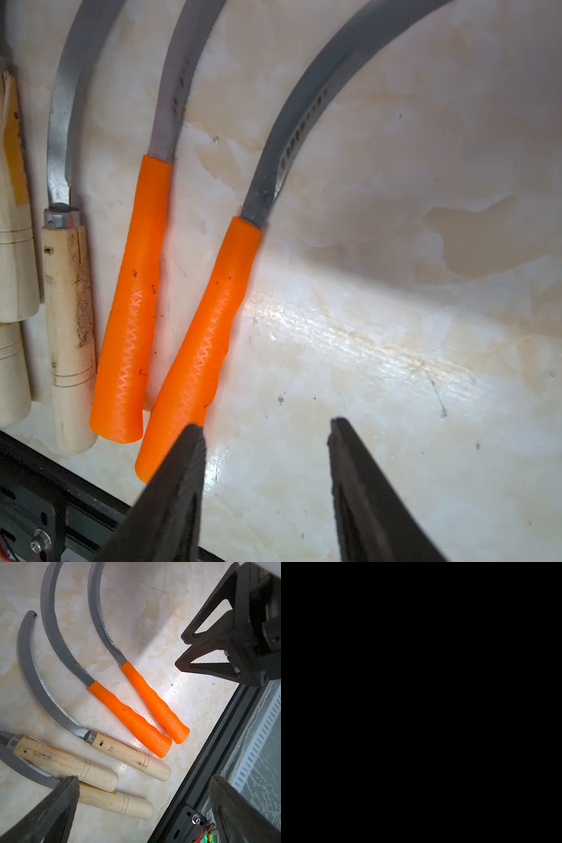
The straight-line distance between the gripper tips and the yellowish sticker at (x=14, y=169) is 18.8 cm.
